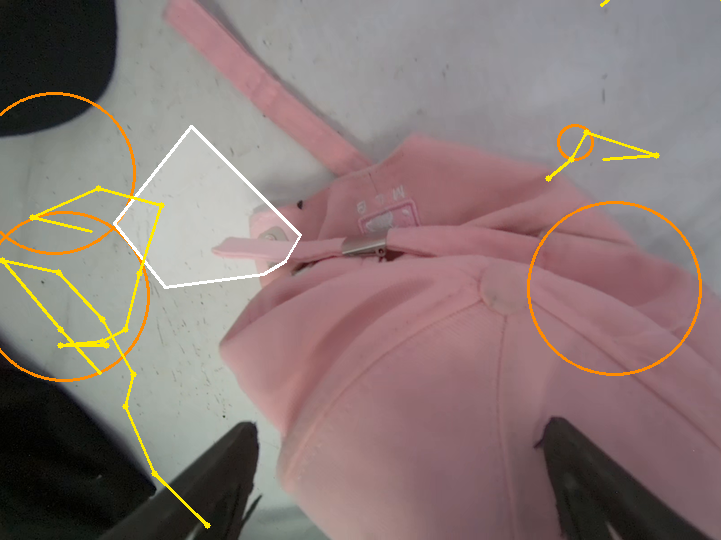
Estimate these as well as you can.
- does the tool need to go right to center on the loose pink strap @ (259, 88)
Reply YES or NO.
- NO
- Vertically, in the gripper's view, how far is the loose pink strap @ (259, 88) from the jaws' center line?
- up: 9.4 cm
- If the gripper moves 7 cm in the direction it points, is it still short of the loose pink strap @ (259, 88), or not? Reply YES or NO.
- YES
